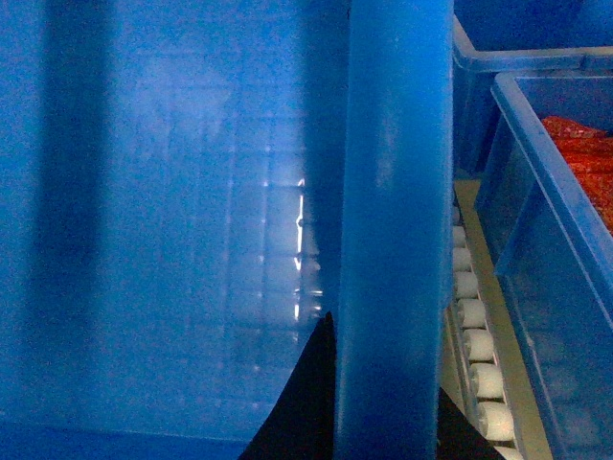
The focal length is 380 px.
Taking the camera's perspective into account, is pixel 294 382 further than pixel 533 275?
No

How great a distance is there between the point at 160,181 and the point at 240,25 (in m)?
0.107

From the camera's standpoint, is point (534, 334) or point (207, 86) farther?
point (534, 334)

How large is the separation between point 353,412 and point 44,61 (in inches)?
11.24

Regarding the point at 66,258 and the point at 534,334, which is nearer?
the point at 66,258

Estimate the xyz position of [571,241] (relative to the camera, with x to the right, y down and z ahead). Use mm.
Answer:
(174, 3, 257)

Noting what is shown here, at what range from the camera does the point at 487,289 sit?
1.387 feet

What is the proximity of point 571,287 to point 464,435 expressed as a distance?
0.261m

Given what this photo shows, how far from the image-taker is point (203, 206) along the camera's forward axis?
0.230 metres

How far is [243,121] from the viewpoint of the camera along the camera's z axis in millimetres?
223

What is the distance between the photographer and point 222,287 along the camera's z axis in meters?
0.227

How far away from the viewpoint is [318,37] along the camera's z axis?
0.227 metres

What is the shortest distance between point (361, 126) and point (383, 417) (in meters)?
0.049

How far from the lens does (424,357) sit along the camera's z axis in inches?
2.44

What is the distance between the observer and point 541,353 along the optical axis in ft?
1.108

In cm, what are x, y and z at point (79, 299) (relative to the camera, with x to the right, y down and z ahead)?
(-14.2, 3.8, 23.2)

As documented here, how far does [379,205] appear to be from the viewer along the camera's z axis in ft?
0.210

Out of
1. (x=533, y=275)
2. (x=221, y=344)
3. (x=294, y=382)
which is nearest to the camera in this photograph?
(x=294, y=382)

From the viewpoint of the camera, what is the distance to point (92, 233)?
23.5 centimetres

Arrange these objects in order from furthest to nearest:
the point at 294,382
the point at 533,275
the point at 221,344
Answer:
1. the point at 533,275
2. the point at 221,344
3. the point at 294,382

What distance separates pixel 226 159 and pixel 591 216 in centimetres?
23.2

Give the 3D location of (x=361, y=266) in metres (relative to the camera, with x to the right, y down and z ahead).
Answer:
(0.008, 0.005, 0.064)

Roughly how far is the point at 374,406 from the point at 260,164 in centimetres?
18.5
